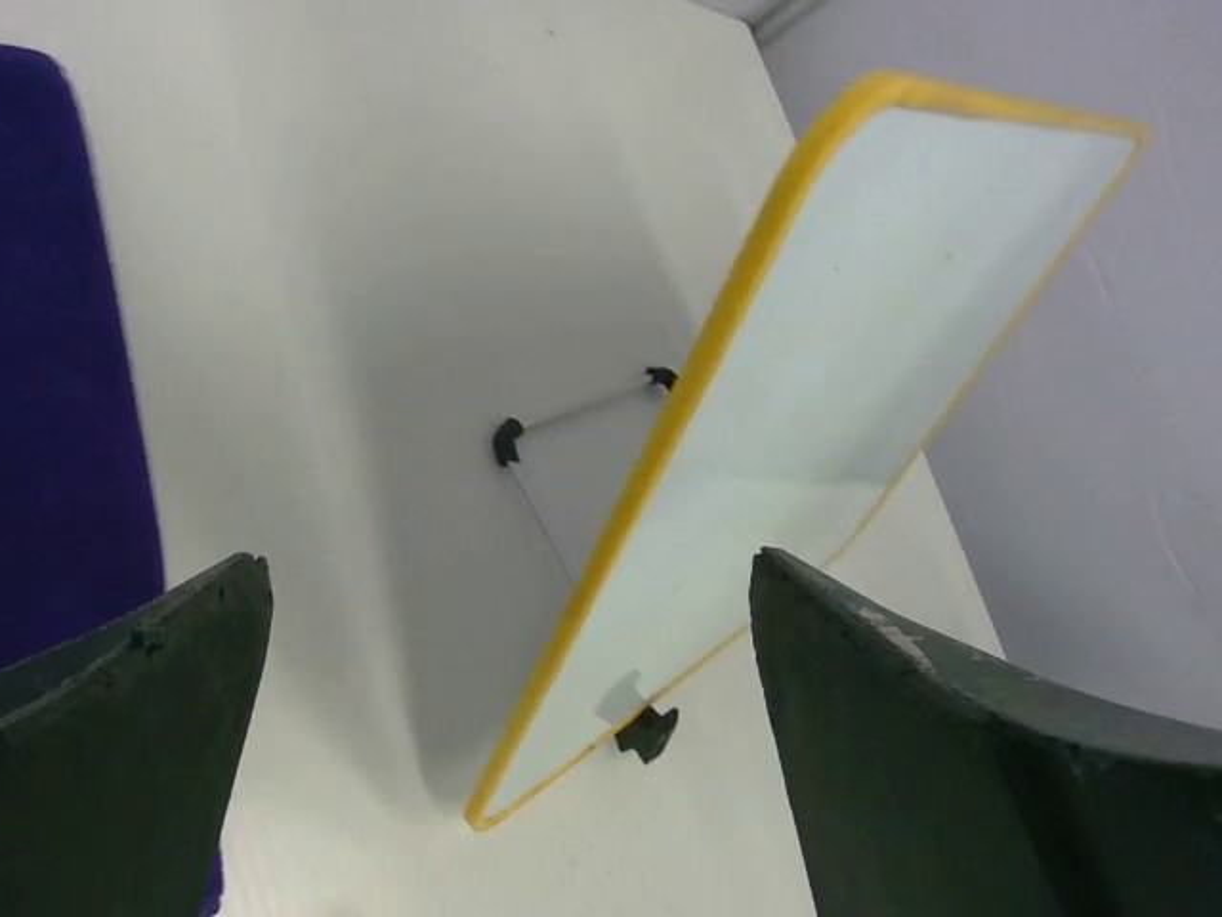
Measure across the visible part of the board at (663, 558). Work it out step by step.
True size: about 27.9 cm
Edge pixels: (469, 821), (1008, 96)
Size in the image = sqrt((1008 - 469)^2 + (821 - 96)^2) = 903 px
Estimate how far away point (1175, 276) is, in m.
0.66
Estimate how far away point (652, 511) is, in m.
0.21
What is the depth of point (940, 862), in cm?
8.1
